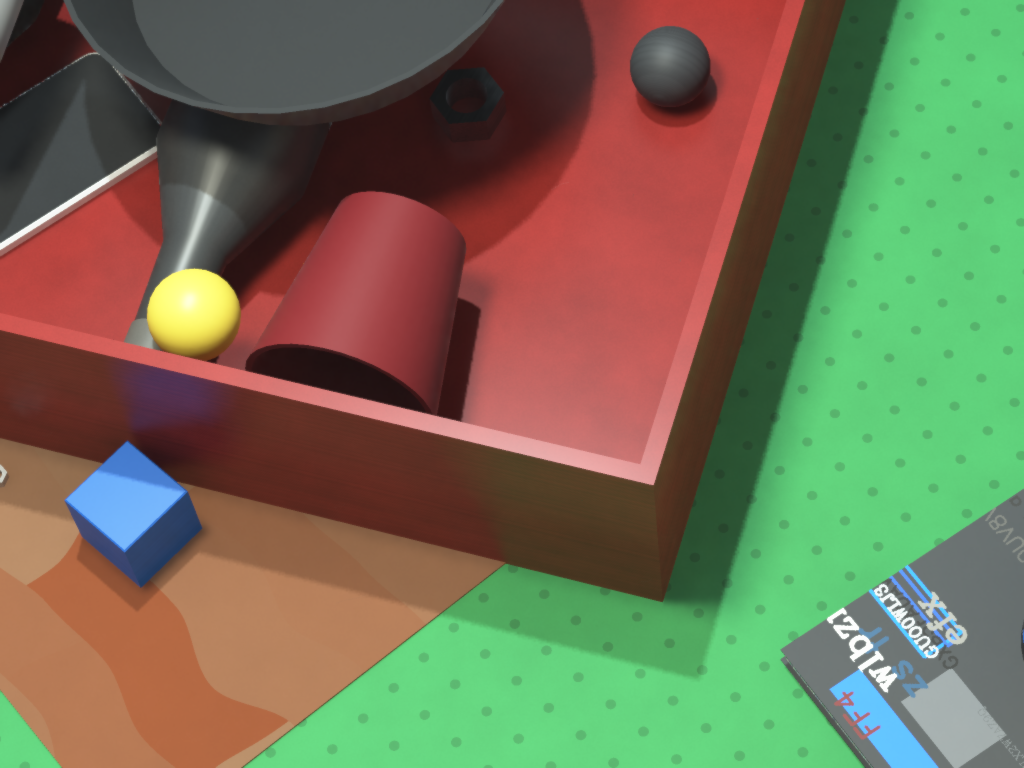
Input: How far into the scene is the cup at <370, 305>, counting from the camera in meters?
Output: That's 1.31 m.
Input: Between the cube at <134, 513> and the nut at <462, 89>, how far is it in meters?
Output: Roughly 0.29 m in a straight line.
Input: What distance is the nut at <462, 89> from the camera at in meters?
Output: 1.45 m from the camera.
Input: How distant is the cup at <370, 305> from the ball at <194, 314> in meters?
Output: I get 0.08 m.
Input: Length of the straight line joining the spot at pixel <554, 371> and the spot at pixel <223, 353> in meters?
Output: 0.16 m
